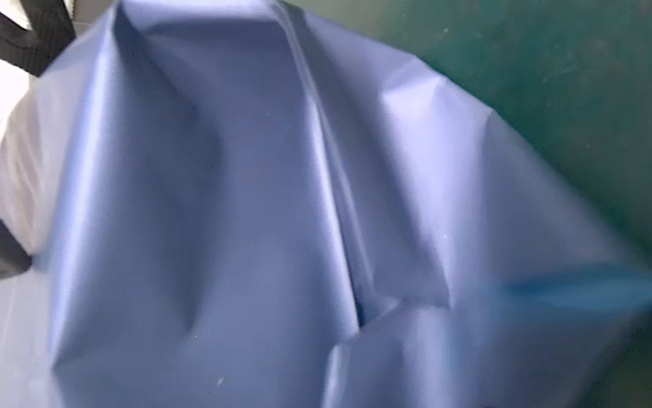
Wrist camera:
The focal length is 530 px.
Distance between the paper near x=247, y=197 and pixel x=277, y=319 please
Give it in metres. 0.024 metres
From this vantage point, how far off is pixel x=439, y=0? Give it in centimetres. 13.7 centimetres
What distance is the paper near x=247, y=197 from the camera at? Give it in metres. 0.116 metres
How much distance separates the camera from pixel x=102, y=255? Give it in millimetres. 107 millimetres
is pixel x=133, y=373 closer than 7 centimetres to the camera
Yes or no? no
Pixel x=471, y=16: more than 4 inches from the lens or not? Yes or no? yes
